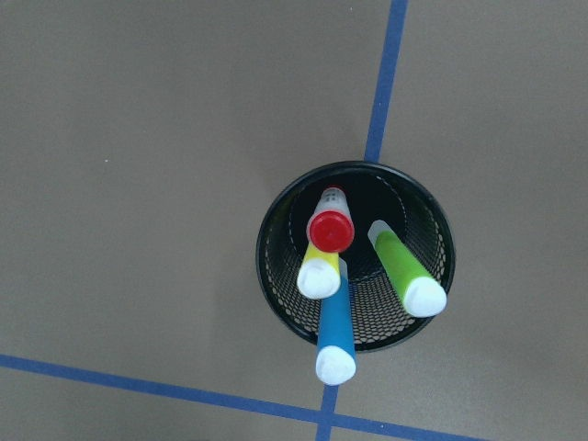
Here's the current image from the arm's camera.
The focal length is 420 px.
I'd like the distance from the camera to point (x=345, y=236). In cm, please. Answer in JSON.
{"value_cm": 14.1}

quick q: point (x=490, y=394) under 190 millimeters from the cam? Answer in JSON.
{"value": false}

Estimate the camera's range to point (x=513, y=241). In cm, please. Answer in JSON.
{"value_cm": 28.1}

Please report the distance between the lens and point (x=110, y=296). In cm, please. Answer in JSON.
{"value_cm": 31.2}

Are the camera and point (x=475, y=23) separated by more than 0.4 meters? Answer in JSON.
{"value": false}

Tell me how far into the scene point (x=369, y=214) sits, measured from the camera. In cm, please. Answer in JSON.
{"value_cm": 28.2}

